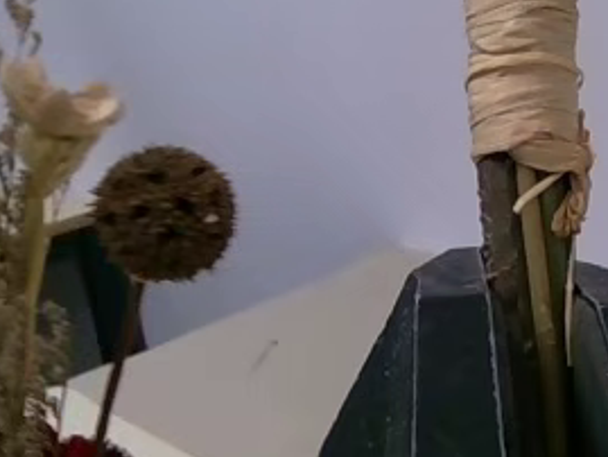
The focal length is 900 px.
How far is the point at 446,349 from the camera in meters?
0.07

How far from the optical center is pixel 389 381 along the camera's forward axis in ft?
0.23

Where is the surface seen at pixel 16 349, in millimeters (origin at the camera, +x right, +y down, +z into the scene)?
(-58, 25, 196)

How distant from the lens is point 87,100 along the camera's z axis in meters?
0.17

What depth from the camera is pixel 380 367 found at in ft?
0.24

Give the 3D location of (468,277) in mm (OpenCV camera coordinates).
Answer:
(16, 5, 83)

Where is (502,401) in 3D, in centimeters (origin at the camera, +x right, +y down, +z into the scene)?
(1.5, 1.3, 6.6)

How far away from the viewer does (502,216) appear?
0.08 m

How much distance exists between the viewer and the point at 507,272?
82 mm

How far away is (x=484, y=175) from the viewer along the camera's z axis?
8.7cm

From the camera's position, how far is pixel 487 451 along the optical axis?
0.06 metres

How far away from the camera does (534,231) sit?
82mm
